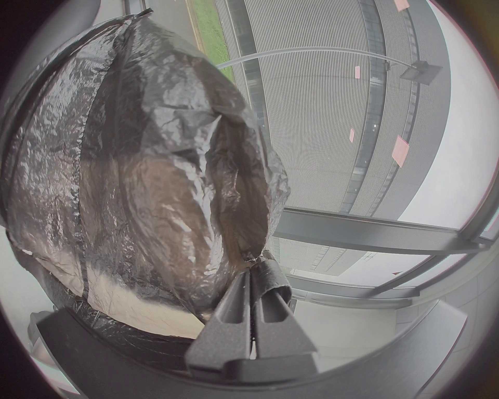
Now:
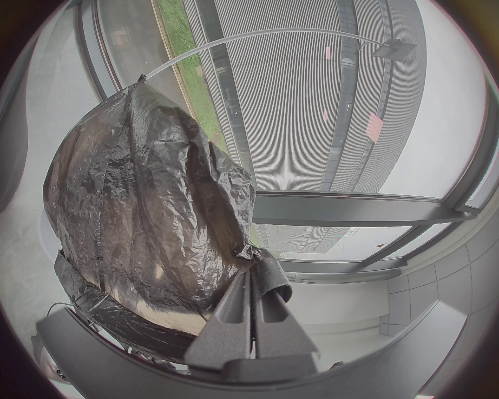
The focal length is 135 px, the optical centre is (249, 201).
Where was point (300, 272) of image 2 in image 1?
[311, 291]
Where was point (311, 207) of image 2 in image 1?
[335, 230]
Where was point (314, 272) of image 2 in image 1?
[325, 293]
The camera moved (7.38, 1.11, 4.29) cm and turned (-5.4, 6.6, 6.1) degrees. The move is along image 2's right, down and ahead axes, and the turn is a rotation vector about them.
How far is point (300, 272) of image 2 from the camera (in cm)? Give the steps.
In image 1: (311, 291)
Lens distortion: too large to triangulate
Depth: about 183.8 cm
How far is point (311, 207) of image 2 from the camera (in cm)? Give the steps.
In image 1: (335, 230)
Lens distortion: too large to triangulate
Depth: about 64.0 cm
